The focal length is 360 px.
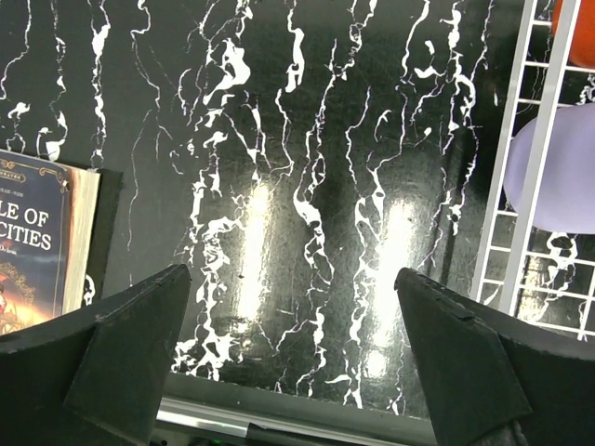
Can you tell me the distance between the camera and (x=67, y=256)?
0.321 m

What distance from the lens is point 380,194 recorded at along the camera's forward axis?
313mm

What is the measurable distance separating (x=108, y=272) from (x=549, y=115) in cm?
36.7

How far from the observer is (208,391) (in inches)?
13.79

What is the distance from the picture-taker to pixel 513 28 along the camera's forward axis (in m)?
0.288

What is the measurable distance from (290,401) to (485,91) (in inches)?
12.80

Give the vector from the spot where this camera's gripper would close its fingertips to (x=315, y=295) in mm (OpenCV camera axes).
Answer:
(17, 43, 179)

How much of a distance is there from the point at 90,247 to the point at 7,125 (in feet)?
0.451

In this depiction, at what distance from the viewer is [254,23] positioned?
1.004 ft

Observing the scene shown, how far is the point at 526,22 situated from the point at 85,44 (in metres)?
0.354

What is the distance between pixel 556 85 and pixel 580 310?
0.705 ft

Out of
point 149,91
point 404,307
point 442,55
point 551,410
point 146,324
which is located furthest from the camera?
point 149,91

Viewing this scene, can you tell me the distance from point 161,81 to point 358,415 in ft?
1.167

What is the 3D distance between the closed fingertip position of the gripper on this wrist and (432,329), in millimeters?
58

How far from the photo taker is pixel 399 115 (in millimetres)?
304

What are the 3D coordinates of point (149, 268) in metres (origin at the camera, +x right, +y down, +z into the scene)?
(-0.141, 0.040, 0.340)

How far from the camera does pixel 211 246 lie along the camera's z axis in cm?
33.2

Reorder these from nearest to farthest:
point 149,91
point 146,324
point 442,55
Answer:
point 146,324
point 442,55
point 149,91

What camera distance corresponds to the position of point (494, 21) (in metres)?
0.289

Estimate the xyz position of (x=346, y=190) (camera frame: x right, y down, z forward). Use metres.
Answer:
(0.041, -0.031, 0.315)

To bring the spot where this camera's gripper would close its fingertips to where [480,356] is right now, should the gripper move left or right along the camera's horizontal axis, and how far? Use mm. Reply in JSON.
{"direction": "right", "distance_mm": 44}

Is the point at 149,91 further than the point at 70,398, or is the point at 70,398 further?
the point at 149,91

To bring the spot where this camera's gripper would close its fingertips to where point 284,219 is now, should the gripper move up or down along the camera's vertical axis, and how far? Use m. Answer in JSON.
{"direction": "up", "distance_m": 0.025}

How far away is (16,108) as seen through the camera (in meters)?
0.335

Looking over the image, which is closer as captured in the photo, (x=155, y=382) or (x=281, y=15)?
(x=155, y=382)

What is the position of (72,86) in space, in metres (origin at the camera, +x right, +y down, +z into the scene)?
(-0.206, -0.128, 0.327)

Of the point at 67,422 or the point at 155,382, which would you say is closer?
the point at 67,422
